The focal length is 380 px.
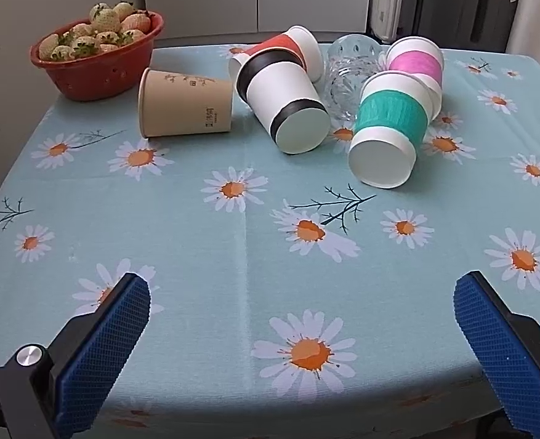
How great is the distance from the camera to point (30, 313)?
231 millimetres

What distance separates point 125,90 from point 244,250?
29.7 cm

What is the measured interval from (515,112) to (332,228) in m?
0.327

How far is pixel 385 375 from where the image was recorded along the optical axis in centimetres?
20.5

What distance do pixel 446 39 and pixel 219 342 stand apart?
1.284 metres

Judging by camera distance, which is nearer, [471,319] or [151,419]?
[471,319]

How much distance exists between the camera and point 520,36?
100.6 centimetres

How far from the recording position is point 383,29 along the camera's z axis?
144.7cm

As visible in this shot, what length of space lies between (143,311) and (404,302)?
7.17 inches

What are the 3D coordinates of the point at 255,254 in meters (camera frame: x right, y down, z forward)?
(-0.010, 0.025, 0.272)

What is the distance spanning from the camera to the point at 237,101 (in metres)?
0.415

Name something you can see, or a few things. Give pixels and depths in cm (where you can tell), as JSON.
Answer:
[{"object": "strawberry bowl", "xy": [98, 61], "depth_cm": 36.4}, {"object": "clear glass", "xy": [353, 73]}, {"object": "red cup", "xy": [287, 44]}]

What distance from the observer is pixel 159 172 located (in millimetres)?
336

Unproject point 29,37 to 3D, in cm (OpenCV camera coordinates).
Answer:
(-57.9, -39.9, 68.7)

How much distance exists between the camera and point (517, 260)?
255 mm

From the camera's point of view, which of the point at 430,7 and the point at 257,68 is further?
the point at 430,7

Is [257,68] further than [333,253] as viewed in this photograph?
Yes

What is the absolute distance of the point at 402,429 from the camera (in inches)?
12.23
